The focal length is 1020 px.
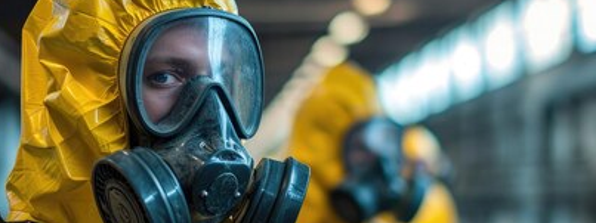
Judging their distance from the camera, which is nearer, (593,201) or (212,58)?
(212,58)

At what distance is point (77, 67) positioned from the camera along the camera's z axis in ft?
5.75

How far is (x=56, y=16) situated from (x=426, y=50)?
64.3 feet

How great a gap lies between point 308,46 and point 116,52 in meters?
17.1

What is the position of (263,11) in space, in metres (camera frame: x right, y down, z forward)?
(-0.48, -1.41, 14.37)

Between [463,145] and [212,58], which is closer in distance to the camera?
[212,58]

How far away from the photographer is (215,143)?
172 cm

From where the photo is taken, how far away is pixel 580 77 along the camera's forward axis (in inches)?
451

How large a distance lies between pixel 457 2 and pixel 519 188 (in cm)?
291

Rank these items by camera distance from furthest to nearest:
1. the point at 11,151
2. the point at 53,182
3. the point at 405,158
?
the point at 11,151 > the point at 405,158 > the point at 53,182

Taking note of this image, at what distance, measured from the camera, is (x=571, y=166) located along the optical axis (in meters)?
12.0

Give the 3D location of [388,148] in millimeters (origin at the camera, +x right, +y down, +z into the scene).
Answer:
(362, 148, 4098)

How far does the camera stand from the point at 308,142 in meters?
4.10

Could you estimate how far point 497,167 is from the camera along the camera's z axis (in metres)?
15.9

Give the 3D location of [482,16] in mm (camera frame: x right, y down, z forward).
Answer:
(2957, -1513, 16380)

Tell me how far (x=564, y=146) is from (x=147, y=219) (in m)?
11.5

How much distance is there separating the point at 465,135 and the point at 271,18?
5.44 m

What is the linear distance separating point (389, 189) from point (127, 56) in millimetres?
2443

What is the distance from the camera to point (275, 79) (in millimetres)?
25131

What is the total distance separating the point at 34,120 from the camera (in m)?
1.78

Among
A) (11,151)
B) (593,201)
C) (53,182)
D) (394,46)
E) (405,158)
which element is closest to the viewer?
(53,182)

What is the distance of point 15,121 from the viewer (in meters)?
17.4

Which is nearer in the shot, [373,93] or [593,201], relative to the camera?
[373,93]
